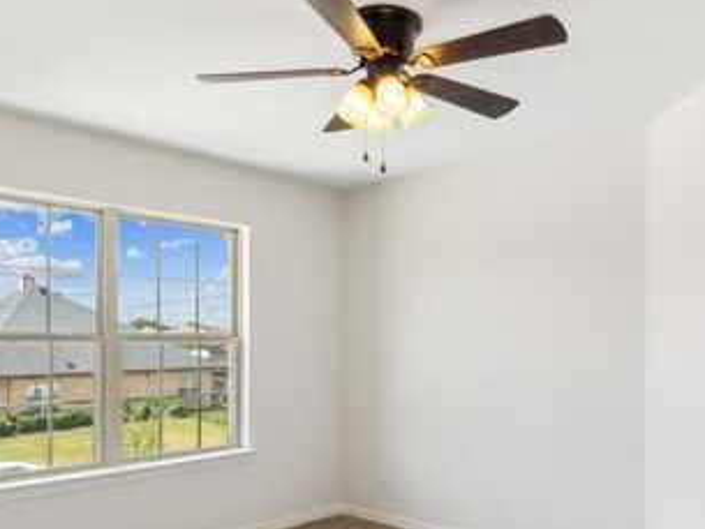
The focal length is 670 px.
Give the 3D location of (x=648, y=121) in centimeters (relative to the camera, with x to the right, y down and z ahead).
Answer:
(153, -73, 353)

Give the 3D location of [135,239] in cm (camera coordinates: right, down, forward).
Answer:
(-131, -14, 413)

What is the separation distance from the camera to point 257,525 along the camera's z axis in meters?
4.35

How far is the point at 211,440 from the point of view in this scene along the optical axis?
4376 mm

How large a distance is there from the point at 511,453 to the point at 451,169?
1871mm

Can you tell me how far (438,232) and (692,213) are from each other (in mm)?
1759

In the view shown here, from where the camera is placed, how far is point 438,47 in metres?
2.19

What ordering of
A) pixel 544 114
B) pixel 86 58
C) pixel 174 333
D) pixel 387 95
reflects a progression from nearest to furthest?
1. pixel 387 95
2. pixel 86 58
3. pixel 544 114
4. pixel 174 333

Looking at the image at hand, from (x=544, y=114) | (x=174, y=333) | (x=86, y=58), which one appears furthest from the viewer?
(x=174, y=333)

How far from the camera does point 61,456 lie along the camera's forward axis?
364cm

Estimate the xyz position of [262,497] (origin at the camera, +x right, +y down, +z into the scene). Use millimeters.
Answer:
(-602, 1582, 4419)

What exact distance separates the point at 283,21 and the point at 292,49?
0.76ft

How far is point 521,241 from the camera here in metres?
4.09

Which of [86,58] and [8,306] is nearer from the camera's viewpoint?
[86,58]

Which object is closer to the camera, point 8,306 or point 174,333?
point 8,306

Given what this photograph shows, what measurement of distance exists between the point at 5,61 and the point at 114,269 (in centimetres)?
139

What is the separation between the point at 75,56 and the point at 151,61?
30 centimetres

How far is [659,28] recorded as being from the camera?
2.51 metres

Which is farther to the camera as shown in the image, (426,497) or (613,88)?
(426,497)

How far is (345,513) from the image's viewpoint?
4.83 m

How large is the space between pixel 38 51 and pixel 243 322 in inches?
86.7

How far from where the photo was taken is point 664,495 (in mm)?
3203

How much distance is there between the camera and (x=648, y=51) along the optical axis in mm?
2701
